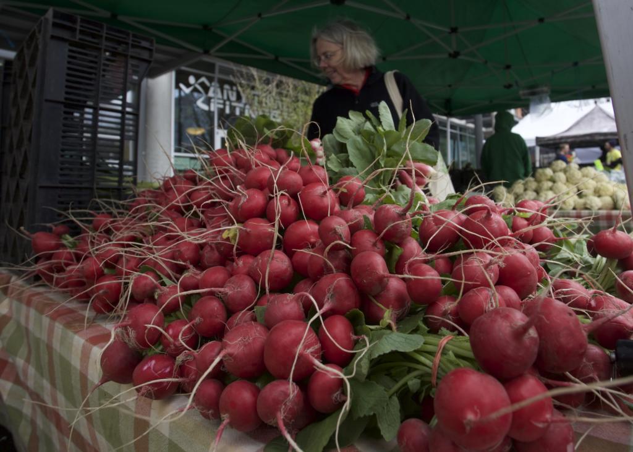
**Pick the farther one: the spot at <110, 371> or the woman with blonde hair. Reply in plain English.**
The woman with blonde hair is farther.

**Pick the farther one: the black jacket or the spot at <266, 0>. Reply in plain English.**
The spot at <266, 0> is farther.

**Pick the farther one: the spot at <178, 206> or the spot at <400, 218>. Reply in plain English.**
The spot at <178, 206> is farther.

**Not the pixel distance, the real one: how far is the spot at <110, 371> from the woman with blonde hair seen at <358, 81>? Reply in plain English.**
They're about 4.7 feet apart.

